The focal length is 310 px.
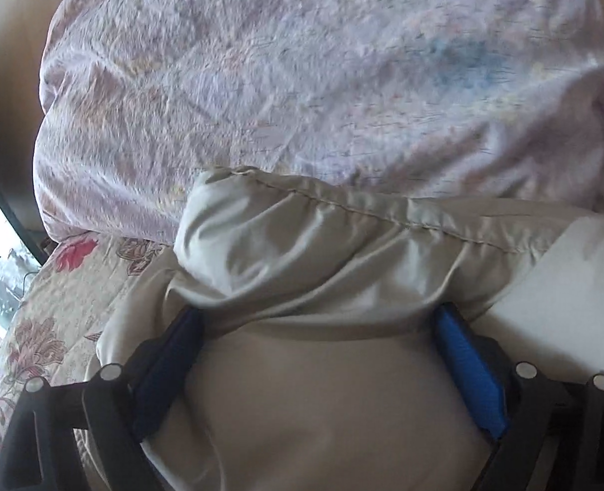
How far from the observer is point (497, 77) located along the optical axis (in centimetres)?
14.5

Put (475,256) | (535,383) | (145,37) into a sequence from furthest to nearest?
(145,37), (475,256), (535,383)

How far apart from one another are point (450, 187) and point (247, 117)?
146mm

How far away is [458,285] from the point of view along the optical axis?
111 millimetres

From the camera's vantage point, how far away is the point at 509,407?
0.061 m

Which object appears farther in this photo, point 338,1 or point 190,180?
point 190,180

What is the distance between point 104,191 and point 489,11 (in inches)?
13.37

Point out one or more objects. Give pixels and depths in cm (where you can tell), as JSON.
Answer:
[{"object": "cream bedspread", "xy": [50, 301]}, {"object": "puffy lilac quilt", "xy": [344, 50], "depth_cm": 16.9}]

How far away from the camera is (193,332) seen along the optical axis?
0.356 ft

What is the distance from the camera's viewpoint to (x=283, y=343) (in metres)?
0.115

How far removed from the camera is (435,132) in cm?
16.3

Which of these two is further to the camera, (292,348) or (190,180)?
(190,180)

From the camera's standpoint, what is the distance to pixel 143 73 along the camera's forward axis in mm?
216

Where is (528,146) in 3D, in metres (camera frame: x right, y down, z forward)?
(0.141, -0.060, 0.146)

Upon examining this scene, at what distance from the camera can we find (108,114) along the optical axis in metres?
0.226

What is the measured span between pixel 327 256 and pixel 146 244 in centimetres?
23.5

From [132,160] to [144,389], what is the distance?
21.4 centimetres

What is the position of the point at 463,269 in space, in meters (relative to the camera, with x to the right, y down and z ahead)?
(0.063, 0.010, 0.109)
